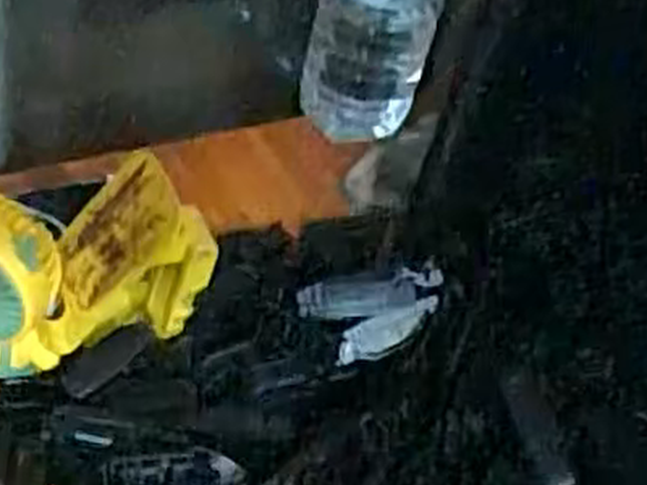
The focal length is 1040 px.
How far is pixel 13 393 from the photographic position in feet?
1.537

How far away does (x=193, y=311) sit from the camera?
1.646 ft

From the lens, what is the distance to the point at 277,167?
0.646m

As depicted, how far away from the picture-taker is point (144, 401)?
18.02 inches

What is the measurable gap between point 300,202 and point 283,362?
0.203 meters

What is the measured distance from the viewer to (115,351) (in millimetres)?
473

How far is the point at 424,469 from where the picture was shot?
0.430 metres

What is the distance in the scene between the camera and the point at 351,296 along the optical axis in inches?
18.73

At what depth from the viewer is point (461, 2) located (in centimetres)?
63.4

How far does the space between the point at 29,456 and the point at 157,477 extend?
0.064m

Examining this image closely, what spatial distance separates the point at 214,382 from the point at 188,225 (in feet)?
0.247

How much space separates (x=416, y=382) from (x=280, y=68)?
0.952ft

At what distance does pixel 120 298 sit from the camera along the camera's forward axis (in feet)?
1.806

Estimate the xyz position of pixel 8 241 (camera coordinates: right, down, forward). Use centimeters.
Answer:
(-13.0, -0.1, 42.2)

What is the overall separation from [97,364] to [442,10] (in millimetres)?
306

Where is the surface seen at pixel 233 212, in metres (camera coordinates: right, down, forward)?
(-0.055, -0.018, 0.642)

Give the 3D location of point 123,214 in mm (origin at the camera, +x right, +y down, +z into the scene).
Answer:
(-89, -13, 463)
